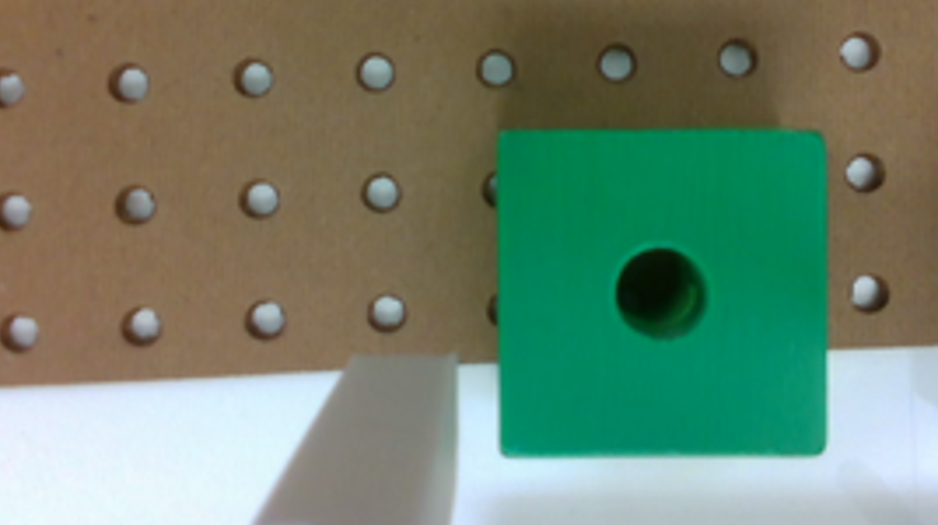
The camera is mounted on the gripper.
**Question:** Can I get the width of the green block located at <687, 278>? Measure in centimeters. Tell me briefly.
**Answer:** To grasp the green block located at <687, 278>, the gripper must open about 5.6 centimeters.

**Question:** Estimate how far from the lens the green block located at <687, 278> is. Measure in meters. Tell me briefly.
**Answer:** The green block located at <687, 278> lies at roughly 0.203 meters from the camera.

